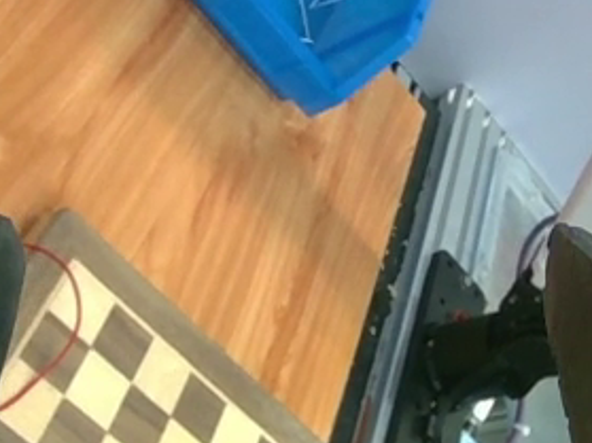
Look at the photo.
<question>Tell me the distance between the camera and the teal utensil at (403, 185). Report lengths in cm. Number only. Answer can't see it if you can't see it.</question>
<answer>can't see it</answer>
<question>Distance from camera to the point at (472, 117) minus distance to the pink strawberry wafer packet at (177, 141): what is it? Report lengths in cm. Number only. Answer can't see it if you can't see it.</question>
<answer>can't see it</answer>
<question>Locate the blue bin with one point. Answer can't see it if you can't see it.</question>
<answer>(334, 49)</answer>
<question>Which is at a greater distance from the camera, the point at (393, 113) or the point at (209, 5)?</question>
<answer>point at (393, 113)</answer>
